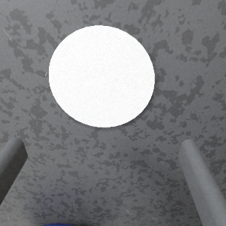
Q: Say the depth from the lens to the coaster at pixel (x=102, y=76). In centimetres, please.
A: 17.3 centimetres
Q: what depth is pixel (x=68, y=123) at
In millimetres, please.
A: 205 millimetres
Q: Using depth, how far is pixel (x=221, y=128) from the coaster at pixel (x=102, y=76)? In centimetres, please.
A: 14.1 centimetres
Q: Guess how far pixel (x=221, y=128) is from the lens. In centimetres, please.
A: 20.3 centimetres
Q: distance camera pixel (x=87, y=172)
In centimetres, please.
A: 24.5 centimetres
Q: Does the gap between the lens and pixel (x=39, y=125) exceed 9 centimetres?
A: Yes
